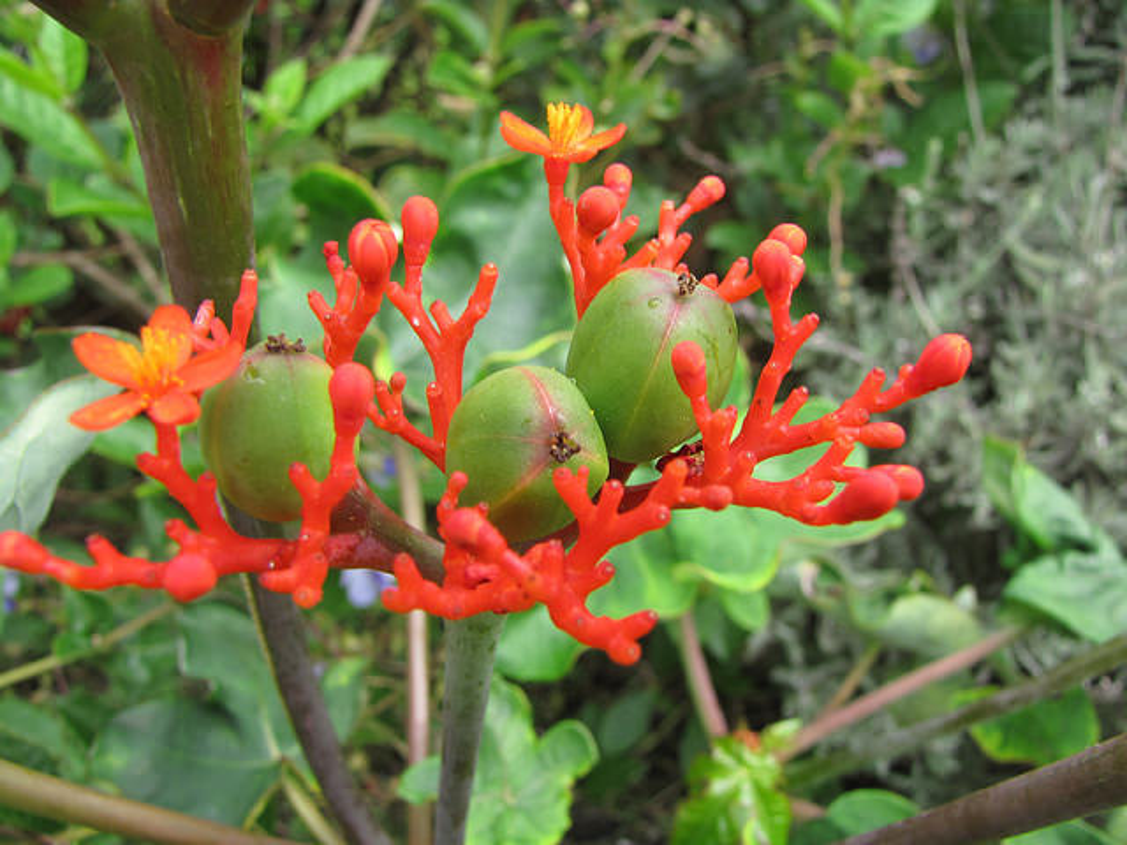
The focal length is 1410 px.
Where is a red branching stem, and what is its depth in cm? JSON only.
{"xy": [539, 564], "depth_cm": 10.3}
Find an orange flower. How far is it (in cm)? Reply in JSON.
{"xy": [152, 372], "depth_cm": 10.4}
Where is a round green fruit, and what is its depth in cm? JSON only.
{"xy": [645, 354], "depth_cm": 10.9}
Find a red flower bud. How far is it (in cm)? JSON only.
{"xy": [863, 499], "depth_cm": 10.4}
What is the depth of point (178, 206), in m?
0.112
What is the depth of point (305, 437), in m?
0.107
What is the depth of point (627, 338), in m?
0.109
